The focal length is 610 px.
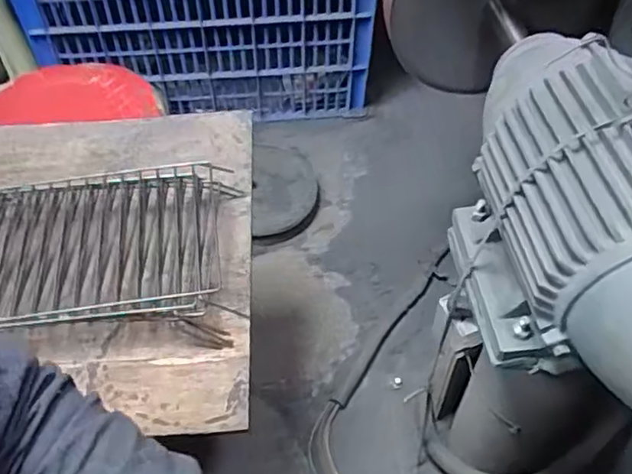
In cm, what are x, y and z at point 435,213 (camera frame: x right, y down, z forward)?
(26.9, -5.2, 137.6)

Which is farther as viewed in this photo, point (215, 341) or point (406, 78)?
point (406, 78)

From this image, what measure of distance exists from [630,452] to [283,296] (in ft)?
2.216

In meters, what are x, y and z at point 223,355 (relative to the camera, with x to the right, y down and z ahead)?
(-0.092, 0.118, 0.605)

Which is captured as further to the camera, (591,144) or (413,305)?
(413,305)

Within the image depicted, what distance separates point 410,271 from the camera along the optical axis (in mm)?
1292

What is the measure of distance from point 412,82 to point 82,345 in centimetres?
123.6

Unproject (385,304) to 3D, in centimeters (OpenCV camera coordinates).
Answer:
(14.2, 13.8, 125.0)

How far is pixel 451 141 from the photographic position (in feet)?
5.041

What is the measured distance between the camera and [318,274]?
1.311 meters

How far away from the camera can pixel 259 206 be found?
139.2 centimetres

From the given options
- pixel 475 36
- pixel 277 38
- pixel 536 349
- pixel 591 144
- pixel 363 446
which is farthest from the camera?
pixel 277 38

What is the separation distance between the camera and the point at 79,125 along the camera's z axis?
0.832 meters

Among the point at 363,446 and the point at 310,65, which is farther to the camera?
the point at 310,65

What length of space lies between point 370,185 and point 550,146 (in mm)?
946

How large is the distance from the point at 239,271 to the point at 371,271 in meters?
0.665

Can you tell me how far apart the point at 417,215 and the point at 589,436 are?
2.056ft

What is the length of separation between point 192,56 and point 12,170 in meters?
0.791

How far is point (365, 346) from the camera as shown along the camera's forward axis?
1192 millimetres

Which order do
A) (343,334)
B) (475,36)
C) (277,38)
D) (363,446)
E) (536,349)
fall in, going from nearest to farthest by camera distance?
(536,349)
(475,36)
(363,446)
(343,334)
(277,38)

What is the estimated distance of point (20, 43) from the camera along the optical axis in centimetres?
144.0

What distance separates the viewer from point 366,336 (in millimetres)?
1205

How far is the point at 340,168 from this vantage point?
151.9 centimetres
